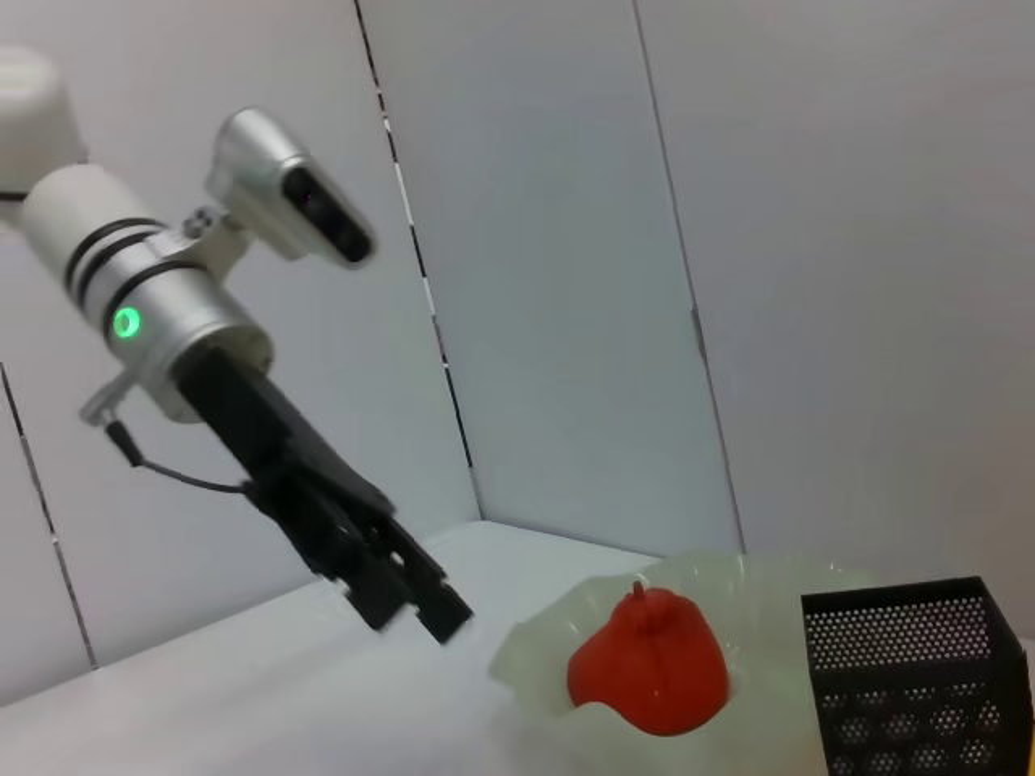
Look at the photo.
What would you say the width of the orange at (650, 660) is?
approximately 7.9 cm

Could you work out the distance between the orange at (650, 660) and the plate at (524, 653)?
approximately 7.7 cm

